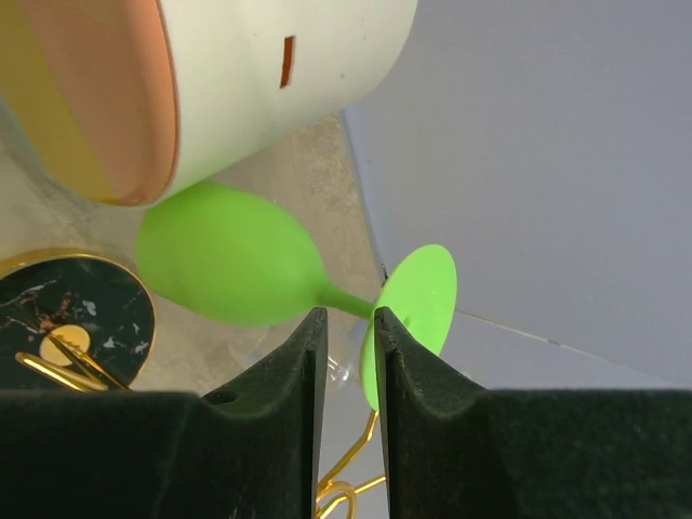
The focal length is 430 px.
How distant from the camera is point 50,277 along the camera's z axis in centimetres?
32.4

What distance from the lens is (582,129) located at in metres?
0.427

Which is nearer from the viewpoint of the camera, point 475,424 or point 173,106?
point 475,424

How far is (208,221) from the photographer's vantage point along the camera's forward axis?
22.3 centimetres

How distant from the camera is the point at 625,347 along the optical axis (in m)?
0.576

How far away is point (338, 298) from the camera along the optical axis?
20.5 centimetres

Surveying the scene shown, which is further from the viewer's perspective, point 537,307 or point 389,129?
point 537,307

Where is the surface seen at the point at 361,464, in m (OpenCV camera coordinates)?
(0.011, 0.272, 0.576)

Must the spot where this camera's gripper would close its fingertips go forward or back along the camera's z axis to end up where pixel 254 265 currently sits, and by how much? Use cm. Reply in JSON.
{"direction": "forward", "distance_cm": 6.0}

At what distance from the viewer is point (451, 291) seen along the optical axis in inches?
8.04

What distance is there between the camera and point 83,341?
1.168 ft

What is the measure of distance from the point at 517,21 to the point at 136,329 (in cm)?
46.0

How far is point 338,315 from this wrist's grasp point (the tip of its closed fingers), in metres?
0.534

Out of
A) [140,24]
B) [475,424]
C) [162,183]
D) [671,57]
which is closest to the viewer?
[475,424]

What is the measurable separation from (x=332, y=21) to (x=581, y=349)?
1.987 feet

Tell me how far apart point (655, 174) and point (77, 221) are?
1.756 feet

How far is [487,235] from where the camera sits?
59.2 centimetres

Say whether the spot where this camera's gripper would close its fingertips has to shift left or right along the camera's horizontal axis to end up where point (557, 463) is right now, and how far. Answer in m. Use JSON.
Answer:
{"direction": "right", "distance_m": 0.016}

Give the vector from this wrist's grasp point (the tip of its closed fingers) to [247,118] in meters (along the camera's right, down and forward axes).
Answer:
(-0.044, -0.079, 0.031)

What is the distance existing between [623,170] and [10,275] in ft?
1.803

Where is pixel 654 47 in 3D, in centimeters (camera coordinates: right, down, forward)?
(25.3, -18.3, 35.1)

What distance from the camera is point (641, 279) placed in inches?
19.57

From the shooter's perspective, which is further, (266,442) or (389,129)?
(389,129)

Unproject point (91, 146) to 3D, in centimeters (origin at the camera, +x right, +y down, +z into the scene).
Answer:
(-11.6, -5.2, 18.5)

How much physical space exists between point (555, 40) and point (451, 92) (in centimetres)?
12.0

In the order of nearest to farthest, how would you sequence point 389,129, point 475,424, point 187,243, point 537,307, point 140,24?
point 475,424 < point 140,24 < point 187,243 < point 389,129 < point 537,307

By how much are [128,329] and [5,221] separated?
5.08 inches
